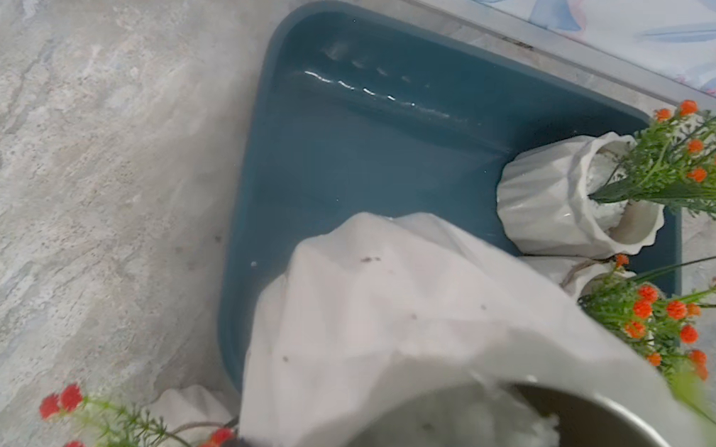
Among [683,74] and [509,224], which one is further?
[683,74]

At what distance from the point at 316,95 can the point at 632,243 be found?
0.255 meters

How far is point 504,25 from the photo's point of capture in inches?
19.06

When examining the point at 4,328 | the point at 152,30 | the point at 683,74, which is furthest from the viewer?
the point at 683,74

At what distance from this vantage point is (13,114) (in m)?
0.278

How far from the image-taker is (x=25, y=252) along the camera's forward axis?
0.278m

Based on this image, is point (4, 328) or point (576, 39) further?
point (576, 39)

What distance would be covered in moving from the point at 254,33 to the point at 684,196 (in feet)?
1.039

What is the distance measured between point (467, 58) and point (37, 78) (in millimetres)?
305

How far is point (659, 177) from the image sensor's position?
1.149 feet

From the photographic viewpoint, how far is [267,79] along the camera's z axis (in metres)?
0.286

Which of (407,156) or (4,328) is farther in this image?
(407,156)

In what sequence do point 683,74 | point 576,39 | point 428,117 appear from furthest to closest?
point 683,74
point 576,39
point 428,117

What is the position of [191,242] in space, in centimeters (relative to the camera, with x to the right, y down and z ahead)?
(-12.0, 1.3, 32.8)

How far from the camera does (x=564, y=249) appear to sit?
412mm

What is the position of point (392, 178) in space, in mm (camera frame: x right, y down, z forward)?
(24, -36, 402)

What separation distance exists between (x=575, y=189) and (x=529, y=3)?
0.199 meters

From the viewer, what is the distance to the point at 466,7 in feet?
1.530

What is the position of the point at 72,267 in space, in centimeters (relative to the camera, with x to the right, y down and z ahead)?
(-19.1, 2.8, 29.1)

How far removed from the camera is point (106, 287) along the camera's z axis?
300mm

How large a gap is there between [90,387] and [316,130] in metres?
0.235

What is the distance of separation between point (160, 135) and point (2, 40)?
4.71 inches

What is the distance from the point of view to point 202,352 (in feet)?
1.074
